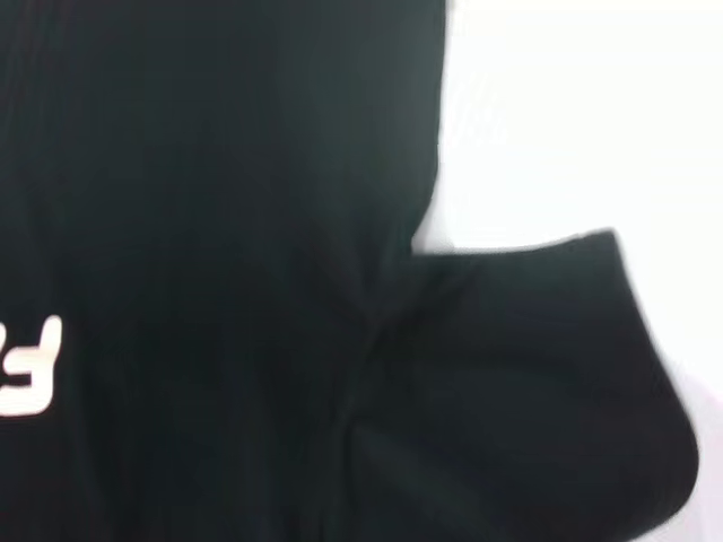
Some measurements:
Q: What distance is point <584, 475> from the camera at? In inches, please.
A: Maybe 9.4 in.
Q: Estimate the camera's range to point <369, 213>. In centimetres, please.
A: Depth: 30.6 cm.
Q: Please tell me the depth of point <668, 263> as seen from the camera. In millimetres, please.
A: Roughly 258 mm from the viewpoint.
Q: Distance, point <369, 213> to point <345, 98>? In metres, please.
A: Just about 0.065 m.
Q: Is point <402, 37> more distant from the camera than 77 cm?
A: Nope
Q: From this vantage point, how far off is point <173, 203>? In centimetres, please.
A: It's about 34.6 cm away.
